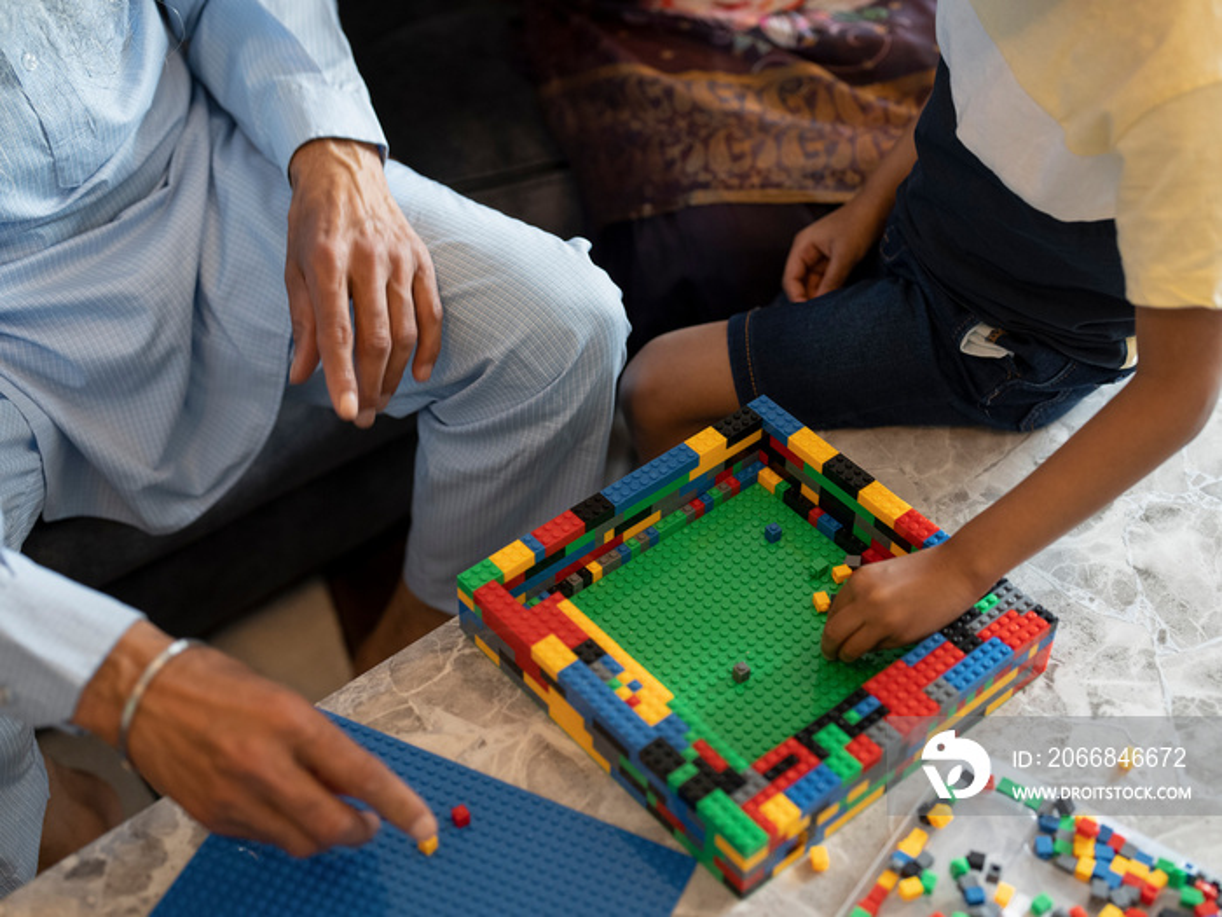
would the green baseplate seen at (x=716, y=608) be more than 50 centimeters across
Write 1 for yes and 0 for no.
0

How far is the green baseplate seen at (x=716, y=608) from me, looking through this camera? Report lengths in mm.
Approx. 1086 millimeters.

